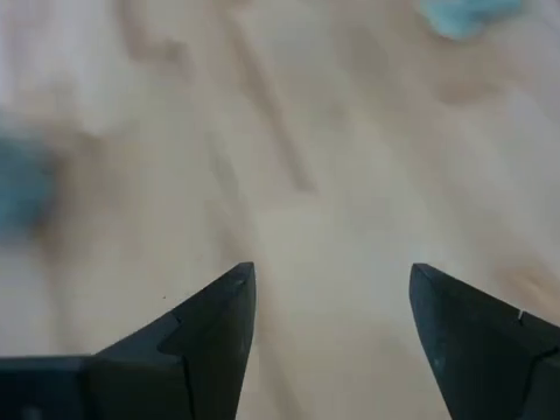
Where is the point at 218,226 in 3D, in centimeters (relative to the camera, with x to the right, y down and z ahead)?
(-3.6, 1.0, 22.6)

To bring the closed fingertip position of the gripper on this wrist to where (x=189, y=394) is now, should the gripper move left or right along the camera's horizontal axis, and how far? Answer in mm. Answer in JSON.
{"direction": "left", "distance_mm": 30}

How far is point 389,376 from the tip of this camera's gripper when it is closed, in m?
0.099

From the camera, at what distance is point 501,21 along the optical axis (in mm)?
223

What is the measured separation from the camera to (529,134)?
198mm

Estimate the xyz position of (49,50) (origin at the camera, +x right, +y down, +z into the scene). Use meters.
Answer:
(-0.186, -0.129, 0.314)

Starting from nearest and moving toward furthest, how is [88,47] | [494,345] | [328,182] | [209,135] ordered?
[494,345] → [328,182] → [209,135] → [88,47]

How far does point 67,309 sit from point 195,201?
3.99 inches

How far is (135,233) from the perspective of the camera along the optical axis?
0.784 feet

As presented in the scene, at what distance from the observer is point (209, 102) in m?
0.258

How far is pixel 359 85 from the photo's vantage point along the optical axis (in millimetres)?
234

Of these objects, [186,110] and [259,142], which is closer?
[259,142]

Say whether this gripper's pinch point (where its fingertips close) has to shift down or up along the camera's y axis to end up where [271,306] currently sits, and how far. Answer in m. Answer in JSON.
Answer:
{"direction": "down", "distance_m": 0.032}

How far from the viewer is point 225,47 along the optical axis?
27.0cm

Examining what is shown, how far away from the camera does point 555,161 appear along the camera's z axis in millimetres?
190

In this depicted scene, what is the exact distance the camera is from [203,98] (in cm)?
26.0

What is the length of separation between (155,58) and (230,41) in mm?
58

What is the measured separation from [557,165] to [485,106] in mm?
49

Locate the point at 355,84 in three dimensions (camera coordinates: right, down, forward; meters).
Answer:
(0.047, -0.078, 0.235)

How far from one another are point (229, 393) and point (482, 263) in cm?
15.3

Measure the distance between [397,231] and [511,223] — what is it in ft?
0.188

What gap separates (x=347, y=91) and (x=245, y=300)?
0.590 feet

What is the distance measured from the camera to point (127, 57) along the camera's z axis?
29.0 cm

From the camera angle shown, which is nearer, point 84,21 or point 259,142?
point 259,142

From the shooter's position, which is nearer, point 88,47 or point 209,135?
point 209,135

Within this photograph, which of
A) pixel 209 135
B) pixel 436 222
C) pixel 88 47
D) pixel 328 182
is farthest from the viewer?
pixel 88 47

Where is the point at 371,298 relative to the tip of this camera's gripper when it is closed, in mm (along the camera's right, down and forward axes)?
(31, 25, 83)
